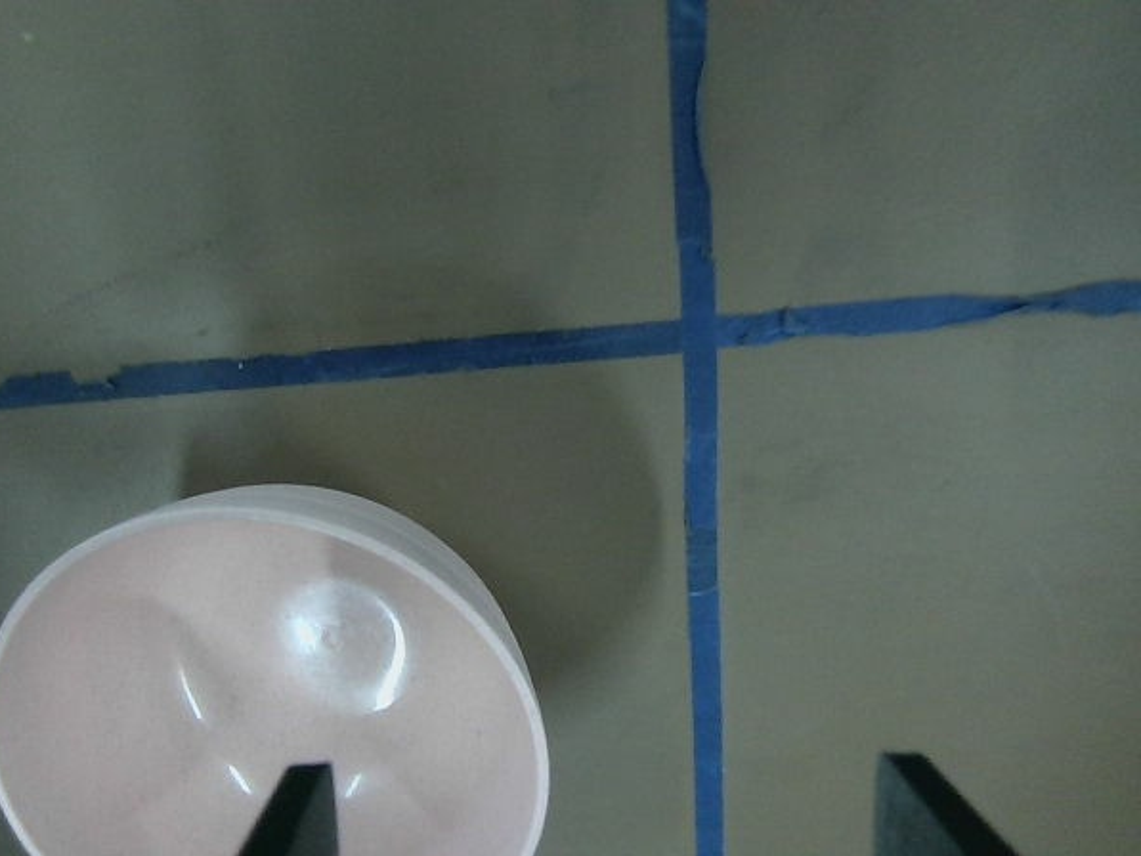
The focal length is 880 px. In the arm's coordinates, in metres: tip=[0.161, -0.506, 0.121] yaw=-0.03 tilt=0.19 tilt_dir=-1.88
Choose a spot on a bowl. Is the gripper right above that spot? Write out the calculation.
Bowl: at (237, 635)
Spot straight below the gripper: (593, 539)
Error right in the image ≈ -0.114 m
Error up in the image ≈ -0.031 m
Image right, in the arm's axes = (cos(yaw), sin(yaw)) = (cos(-0.03), sin(-0.03)) = (1.000, -0.030)
Image up, in the arm's axes = (-sin(yaw), cos(yaw)) = (0.030, 1.000)
Move = error right × image right + error up × image up = -0.114 × (1.000, -0.030) + (-0.031) × (0.030, 1.000) = (-0.115, -0.028) m
New position = tip + move = (0.161, -0.506) + (-0.115, -0.028) = (0.046, -0.534) m
Distance to move = √((-0.115)² + (-0.028)²) = 0.118 m
Lined up (within 0.02 m)? 0.118 ≥ 0.02, so no
